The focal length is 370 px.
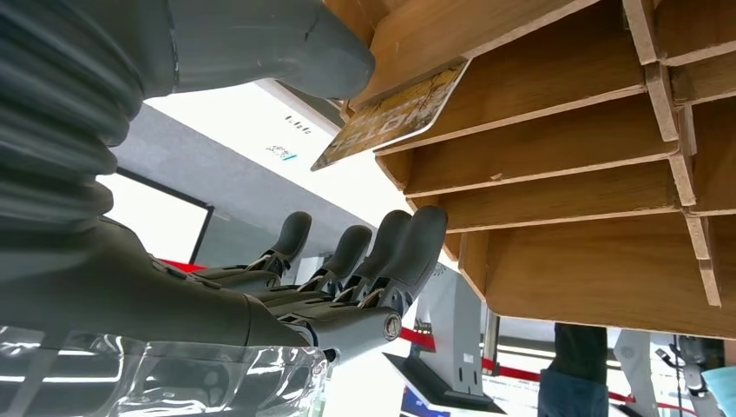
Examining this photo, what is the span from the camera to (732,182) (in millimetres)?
112

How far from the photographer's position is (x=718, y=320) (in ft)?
0.452

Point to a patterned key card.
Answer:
(394,117)

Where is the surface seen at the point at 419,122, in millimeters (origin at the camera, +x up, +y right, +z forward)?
(25, 14, 102)

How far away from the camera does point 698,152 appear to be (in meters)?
0.121

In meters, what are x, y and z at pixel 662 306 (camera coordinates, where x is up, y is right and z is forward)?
(-0.038, 0.120, 0.150)

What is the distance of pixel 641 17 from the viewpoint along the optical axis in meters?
0.089

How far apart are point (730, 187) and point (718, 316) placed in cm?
5.7

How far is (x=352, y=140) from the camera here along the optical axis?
0.127 meters

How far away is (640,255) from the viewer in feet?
0.535

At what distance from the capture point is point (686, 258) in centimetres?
15.2

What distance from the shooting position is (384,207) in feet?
1.525

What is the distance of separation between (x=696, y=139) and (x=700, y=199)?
0.023 metres
